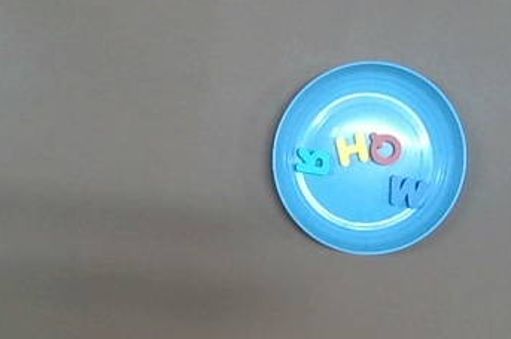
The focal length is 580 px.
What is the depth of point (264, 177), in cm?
61.5
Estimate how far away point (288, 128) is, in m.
0.593
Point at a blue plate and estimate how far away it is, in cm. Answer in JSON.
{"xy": [368, 152], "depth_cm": 60.3}
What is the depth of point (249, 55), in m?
0.602
